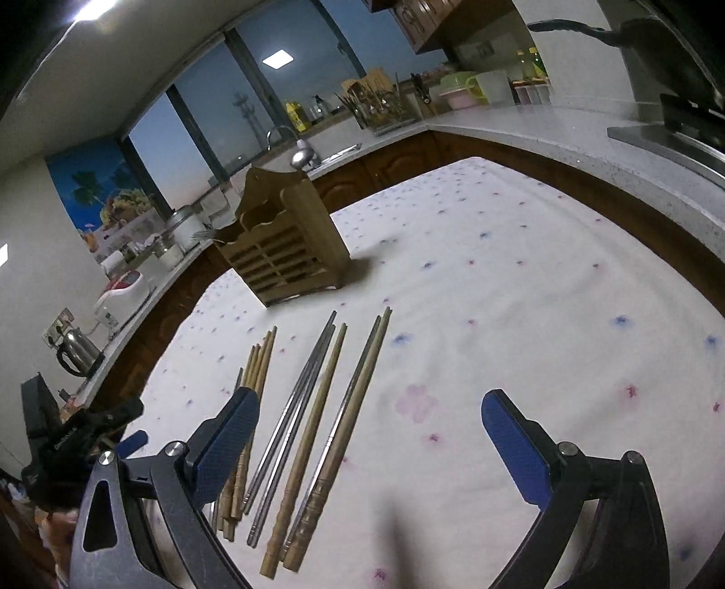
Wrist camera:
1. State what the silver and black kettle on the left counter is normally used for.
Boiling water
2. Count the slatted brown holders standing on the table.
There is one slatted brown holder on the table.
3. How much distance separates the camera from the spot located at (301, 158)? Give it in cm. Digits only.
151.6
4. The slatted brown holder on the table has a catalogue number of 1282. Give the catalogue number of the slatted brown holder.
The catalogue number of the slatted brown holder is 1282.
5. In this picture, how far from the camera is point (256, 133)? Give it in cm. Digits only.
162.7
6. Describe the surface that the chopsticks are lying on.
They are lying on a white cloth with small pink and blue flower designs.
